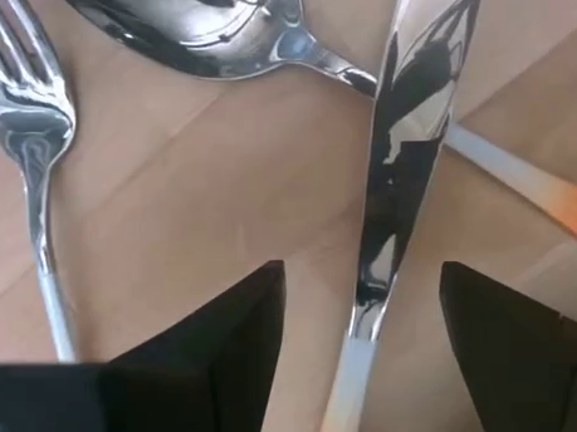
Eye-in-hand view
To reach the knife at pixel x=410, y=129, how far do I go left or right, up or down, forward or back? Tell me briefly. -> 1.0 centimeters to the right, 3.7 centimeters up and 0.8 centimeters forward to get there.
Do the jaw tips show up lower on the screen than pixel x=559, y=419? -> No.
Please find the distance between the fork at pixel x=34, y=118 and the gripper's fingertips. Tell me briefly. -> The fingertips are 10.0 centimeters from the fork at pixel x=34, y=118.
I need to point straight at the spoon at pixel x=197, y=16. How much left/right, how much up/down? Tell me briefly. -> Adjust 4.2 centimeters to the left and 6.4 centimeters up.
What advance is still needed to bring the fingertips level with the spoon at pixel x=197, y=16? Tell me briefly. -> About 1.1 centimeters.
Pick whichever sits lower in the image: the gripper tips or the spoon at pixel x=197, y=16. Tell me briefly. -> In the image, the gripper tips appear lower than the spoon at pixel x=197, y=16.
